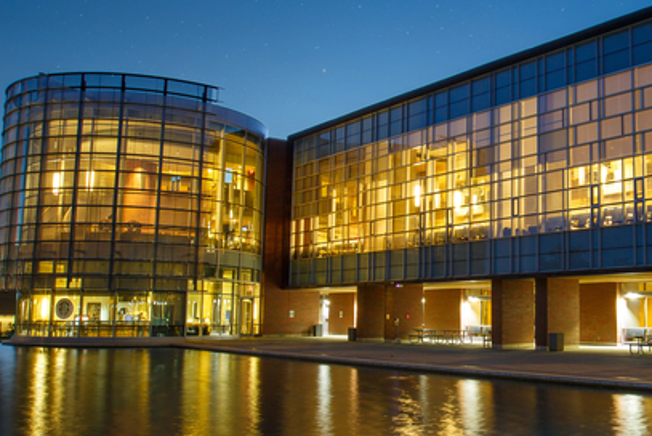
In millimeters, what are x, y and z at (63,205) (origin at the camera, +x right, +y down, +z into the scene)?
(-19237, -854, 64308)

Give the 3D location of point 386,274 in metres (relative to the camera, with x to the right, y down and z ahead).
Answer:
(4.41, 3.96, 52.76)

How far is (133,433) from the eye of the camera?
1513cm

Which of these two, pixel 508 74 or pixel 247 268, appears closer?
pixel 508 74

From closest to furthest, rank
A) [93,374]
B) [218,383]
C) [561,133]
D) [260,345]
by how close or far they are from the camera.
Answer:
1. [218,383]
2. [93,374]
3. [561,133]
4. [260,345]

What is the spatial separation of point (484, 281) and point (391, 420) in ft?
107

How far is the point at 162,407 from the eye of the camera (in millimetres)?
18964

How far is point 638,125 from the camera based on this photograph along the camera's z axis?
35.3m

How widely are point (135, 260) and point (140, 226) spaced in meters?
2.65

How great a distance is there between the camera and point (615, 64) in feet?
121

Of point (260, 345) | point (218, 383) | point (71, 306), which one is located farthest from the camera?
point (71, 306)

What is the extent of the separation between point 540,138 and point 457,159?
23.8ft

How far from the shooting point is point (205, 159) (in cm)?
6589

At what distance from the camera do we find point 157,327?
2456 inches

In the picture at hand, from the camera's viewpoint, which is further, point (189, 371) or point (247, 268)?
point (247, 268)

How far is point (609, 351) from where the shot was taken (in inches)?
1447

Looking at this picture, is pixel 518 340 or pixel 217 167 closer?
pixel 518 340

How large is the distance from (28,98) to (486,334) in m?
40.9

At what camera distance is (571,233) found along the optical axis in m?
38.3

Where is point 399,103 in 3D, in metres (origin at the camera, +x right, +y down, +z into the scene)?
(5.31, -7.97, 52.89)

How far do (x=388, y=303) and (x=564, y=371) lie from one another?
96.7 ft

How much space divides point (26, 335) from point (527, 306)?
37.8 meters

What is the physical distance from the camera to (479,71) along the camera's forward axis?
45.5 meters
